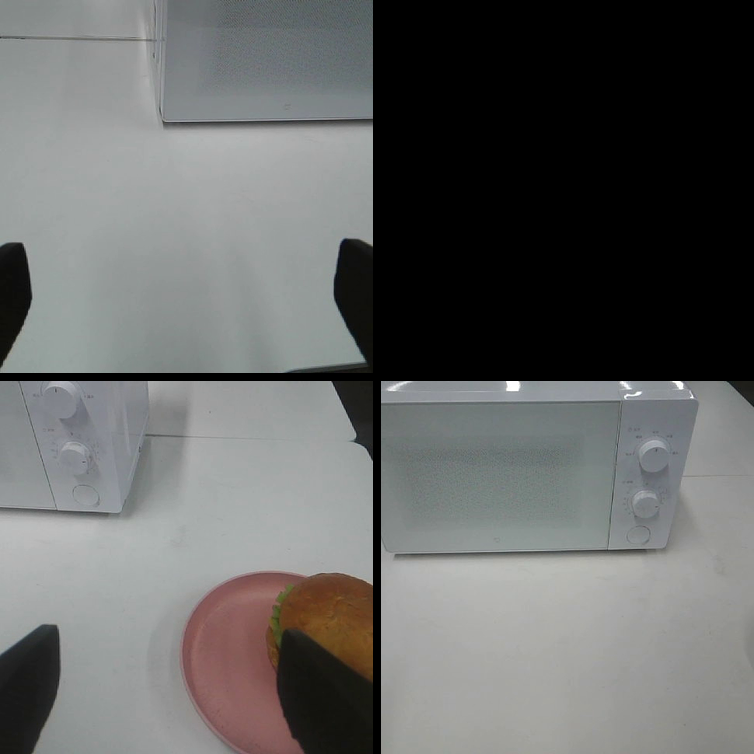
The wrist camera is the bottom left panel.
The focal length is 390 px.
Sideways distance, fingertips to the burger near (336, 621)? 5.1 in to the right
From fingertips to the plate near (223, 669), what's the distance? 11.1 in
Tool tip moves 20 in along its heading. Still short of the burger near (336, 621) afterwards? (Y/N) N
